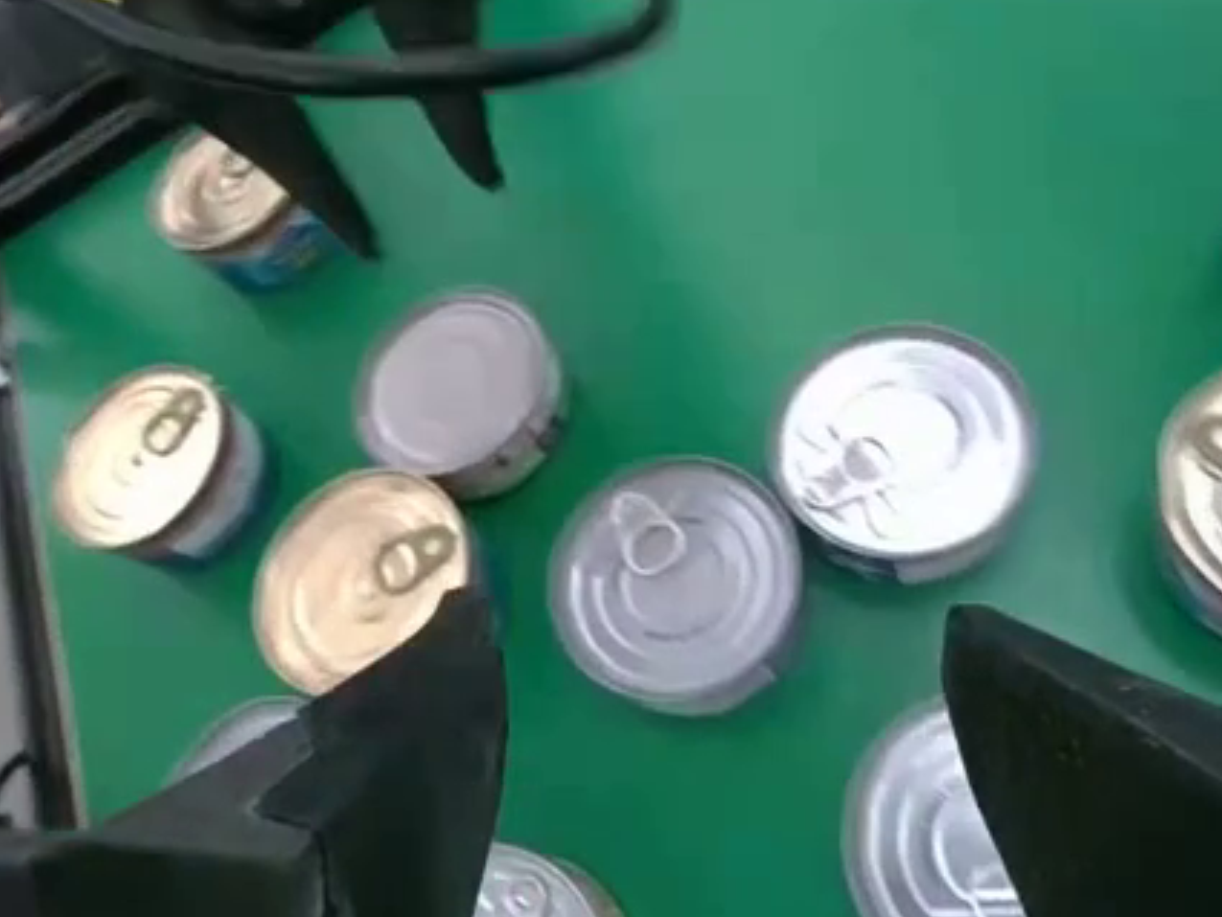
Input: Give your best guess for how wide the silver tab-lidded tin at (674, 579) is. No need to be exact. Use a full sentence.
Output: A gripper closing on the silver tab-lidded tin at (674, 579) needs an opening of about 0.09m.
Input: Please tell me the depth of the silver tab-lidded tin at (674, 579) as seen from the camera. No need to be exact. Use a full sentence.
Output: From the look of it, the silver tab-lidded tin at (674, 579) is 0.32m from the camera.
